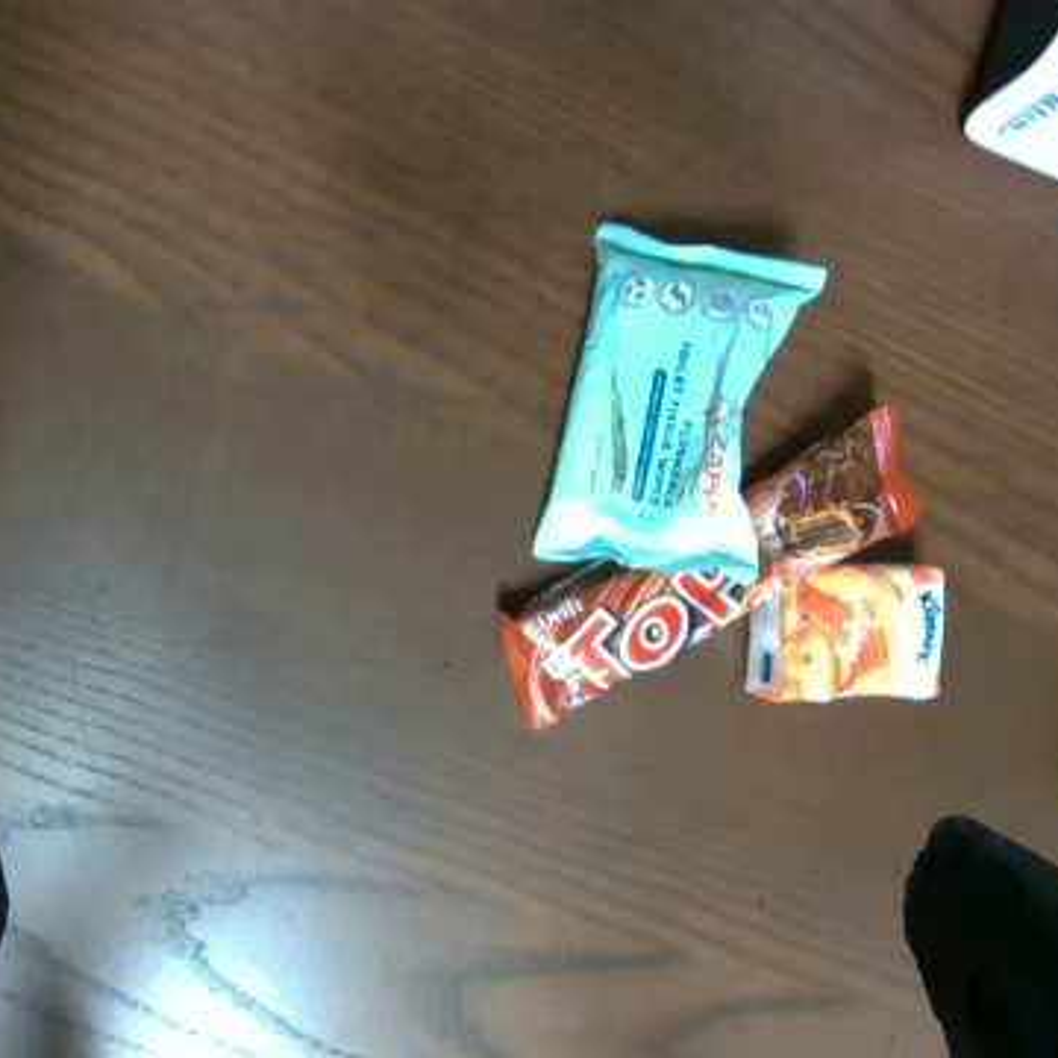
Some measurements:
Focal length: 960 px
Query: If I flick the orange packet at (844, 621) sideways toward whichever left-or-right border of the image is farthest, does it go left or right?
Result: left
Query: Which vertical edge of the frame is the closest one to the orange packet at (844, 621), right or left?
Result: right
